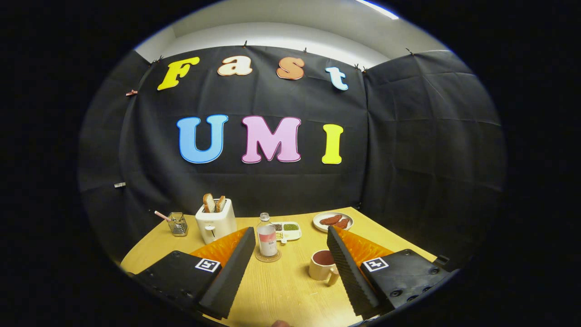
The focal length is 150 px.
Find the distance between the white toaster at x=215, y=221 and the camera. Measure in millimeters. approximately 426mm
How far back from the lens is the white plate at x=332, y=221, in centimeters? approximately 68.9cm
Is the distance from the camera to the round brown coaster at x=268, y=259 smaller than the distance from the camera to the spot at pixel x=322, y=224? yes
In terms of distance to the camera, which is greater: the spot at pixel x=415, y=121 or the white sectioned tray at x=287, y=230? the spot at pixel x=415, y=121
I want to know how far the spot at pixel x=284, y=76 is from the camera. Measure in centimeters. approximately 87.4cm
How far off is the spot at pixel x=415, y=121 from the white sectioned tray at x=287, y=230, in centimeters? approximately 115.5cm
